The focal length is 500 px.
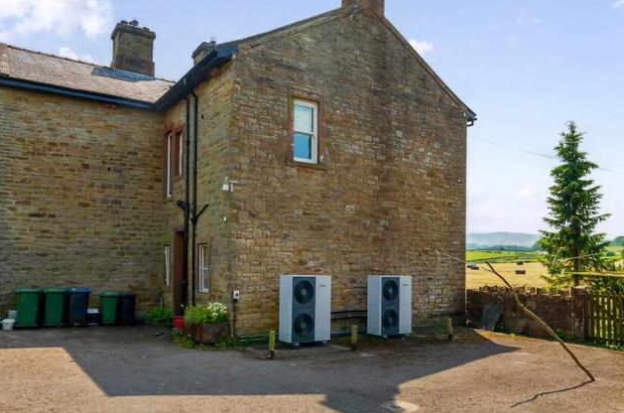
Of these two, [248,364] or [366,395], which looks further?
[248,364]

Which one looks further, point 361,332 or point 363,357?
point 361,332

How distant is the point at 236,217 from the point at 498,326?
8.31 m

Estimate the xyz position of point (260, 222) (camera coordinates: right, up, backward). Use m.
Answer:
(-1.24, -0.40, -11.74)

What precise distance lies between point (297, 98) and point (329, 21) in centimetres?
238

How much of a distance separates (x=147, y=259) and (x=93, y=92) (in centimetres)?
520

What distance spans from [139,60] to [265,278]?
11.8 metres

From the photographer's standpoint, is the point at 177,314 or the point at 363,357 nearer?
the point at 363,357

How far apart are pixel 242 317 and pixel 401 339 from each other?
4085mm

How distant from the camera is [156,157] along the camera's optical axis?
15.9m

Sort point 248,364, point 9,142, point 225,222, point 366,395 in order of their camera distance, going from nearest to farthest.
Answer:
point 366,395, point 248,364, point 225,222, point 9,142

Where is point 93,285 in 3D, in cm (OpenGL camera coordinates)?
(-653, -235, -1441)

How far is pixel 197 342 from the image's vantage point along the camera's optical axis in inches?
427

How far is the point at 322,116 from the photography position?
13084 millimetres

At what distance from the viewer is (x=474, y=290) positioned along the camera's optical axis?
51.3 feet

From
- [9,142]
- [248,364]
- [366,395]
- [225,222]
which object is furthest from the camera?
[9,142]

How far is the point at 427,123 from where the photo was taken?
15.2m

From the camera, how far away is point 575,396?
24.3 ft

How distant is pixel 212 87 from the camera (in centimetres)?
1280

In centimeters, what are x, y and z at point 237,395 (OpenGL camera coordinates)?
(-107, -270, -689)

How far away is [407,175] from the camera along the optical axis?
14545 mm

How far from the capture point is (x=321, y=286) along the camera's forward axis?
1156 cm

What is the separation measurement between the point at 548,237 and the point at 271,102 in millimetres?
19681
